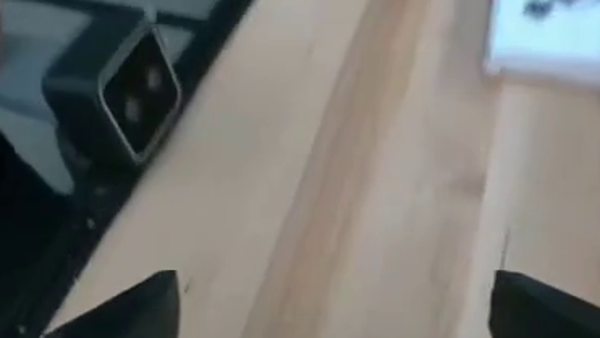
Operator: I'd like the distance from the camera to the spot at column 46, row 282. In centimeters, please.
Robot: 20.2
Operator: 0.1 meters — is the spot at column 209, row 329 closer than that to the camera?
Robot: No
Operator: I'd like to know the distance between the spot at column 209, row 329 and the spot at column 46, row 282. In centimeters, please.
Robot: 7.0
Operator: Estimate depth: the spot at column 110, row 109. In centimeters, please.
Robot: 19.5
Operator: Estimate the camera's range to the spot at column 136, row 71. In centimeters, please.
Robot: 20.8
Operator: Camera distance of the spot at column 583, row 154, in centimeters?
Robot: 22.6
